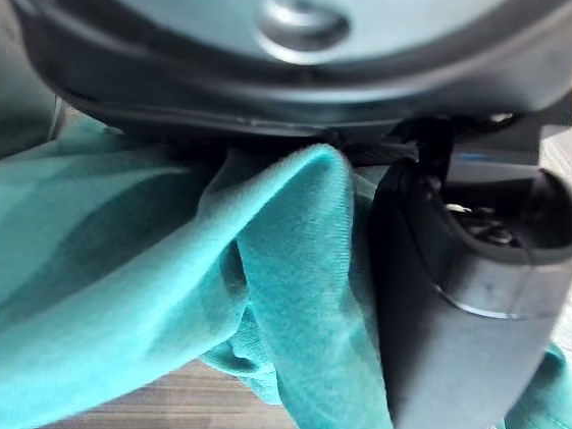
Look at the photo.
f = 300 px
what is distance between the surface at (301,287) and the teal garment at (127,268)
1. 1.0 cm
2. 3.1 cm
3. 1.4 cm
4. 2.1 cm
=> 2. 3.1 cm
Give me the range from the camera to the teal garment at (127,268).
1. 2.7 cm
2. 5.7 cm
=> 2. 5.7 cm
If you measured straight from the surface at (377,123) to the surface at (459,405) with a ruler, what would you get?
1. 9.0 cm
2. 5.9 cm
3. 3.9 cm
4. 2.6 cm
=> 2. 5.9 cm
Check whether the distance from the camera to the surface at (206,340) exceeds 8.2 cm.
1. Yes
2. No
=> 2. No
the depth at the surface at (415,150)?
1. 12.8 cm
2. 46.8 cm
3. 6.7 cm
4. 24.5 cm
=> 3. 6.7 cm
